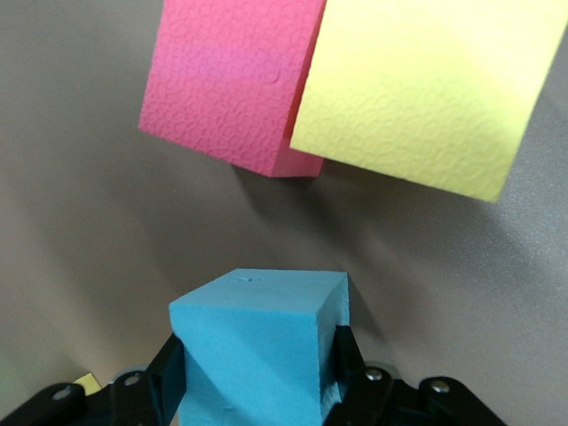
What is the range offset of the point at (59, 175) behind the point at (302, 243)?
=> Measured from the camera, the point at (59, 175) sits behind the point at (302, 243) by 2.2 in.
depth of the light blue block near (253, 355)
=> The distance between the lens and the light blue block near (253, 355) is 4.8 in.
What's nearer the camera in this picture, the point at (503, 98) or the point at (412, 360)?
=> Measured from the camera, the closer of the point at (503, 98) and the point at (412, 360) is the point at (503, 98).
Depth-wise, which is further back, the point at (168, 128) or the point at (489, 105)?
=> Comparing how far the point at (168, 128) and the point at (489, 105) are from the camera, the farther is the point at (168, 128).
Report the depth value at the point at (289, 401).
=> Relative to the camera, the point at (289, 401) sits at a depth of 4.7 in.
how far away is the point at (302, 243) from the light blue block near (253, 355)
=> The distance of the light blue block near (253, 355) from the point at (302, 243) is about 2.6 in.
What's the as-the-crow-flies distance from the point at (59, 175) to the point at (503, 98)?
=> Straight-line distance, the point at (59, 175) to the point at (503, 98): 10.1 in.
